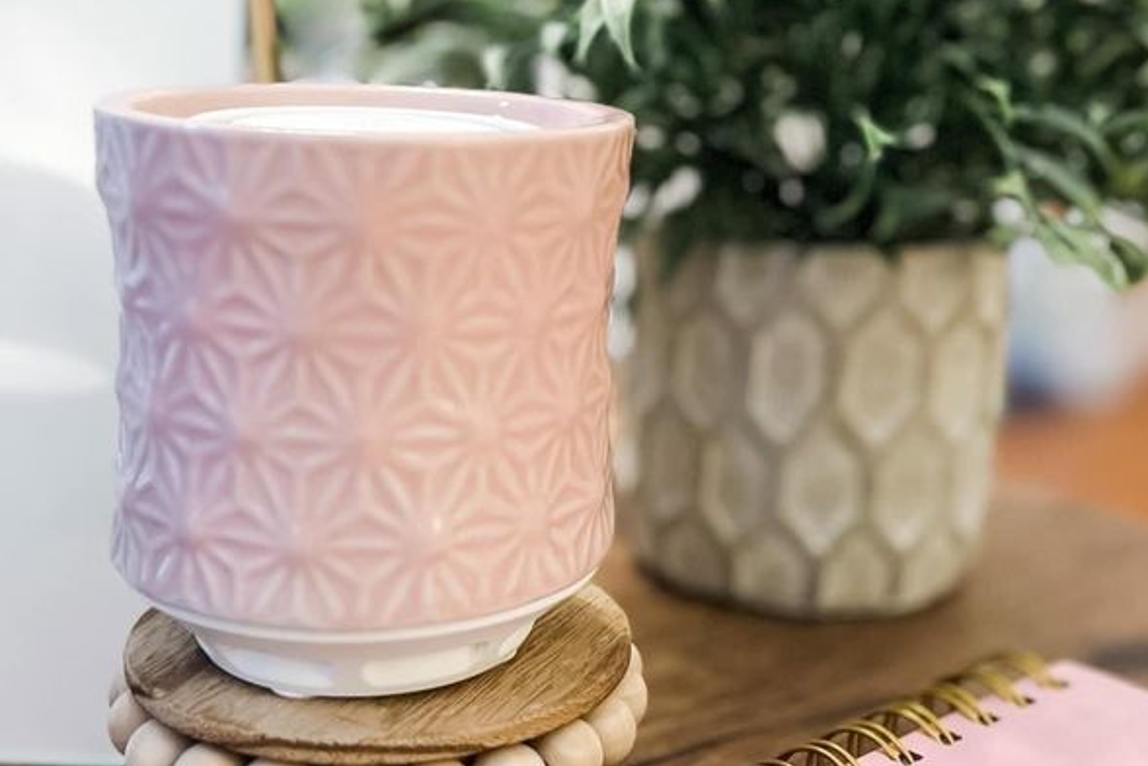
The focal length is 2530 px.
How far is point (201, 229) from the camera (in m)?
0.403
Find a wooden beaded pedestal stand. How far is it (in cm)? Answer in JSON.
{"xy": [379, 761], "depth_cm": 42.3}
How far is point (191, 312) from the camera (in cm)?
40.9
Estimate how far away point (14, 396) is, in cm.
48.8
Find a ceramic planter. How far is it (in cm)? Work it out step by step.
Pixel: (817, 423)
Endpoints: (673, 583), (977, 248)
Size in pixels = sqrt((977 - 673)^2 + (583 - 248)^2) = 452 px
Actual size ≈ 10.7 cm
Distance = focal length * actual size / size in pixels = 2530 * 10.7 / 452 = 59.9 cm
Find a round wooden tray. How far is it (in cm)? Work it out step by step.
Pixel: (398, 722)
Endpoints: (145, 710), (620, 679)
Size in pixels = sqrt((620 - 145)^2 + (710 - 679)^2) = 476 px
Actual size ≈ 8.2 cm
Distance = focal length * actual size / size in pixels = 2530 * 8.2 / 476 = 43.6 cm
